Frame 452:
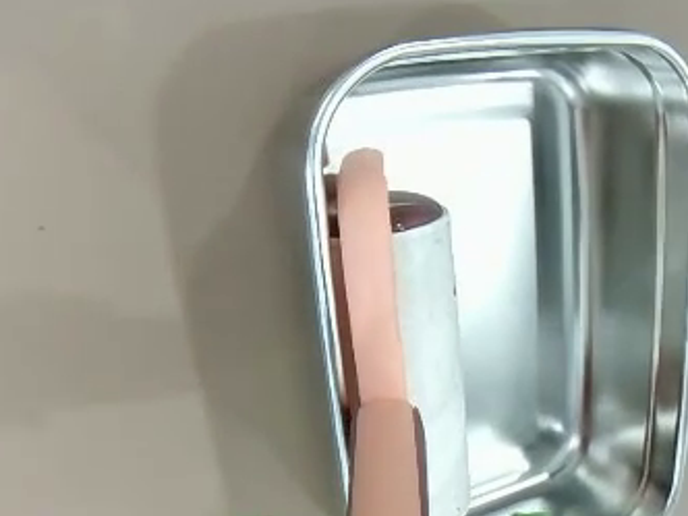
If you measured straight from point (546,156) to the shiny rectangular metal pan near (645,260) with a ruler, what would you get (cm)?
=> Approximately 5.0 cm.
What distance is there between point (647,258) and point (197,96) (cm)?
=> Approximately 15.4 cm.
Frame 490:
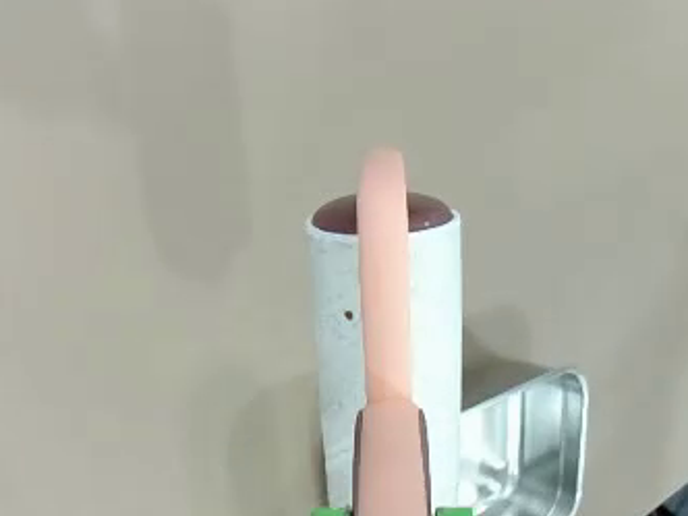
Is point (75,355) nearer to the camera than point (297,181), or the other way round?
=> Point (75,355).
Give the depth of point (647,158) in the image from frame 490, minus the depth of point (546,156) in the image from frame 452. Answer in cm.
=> 31.3 cm.
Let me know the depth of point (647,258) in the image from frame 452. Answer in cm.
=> Approximately 24.0 cm.
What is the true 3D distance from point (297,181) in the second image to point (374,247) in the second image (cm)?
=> Approximately 20.9 cm.
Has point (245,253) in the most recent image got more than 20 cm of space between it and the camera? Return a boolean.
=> True
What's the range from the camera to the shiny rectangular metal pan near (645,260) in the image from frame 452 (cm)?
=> Approximately 24.2 cm.
